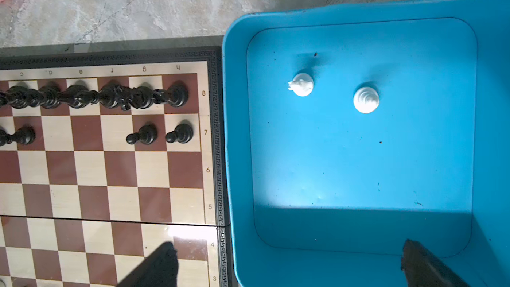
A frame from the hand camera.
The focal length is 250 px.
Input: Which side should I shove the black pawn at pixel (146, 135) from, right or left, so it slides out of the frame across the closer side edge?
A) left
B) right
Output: B
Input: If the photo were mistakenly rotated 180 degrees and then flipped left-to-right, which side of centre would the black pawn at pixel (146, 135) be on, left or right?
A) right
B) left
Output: B
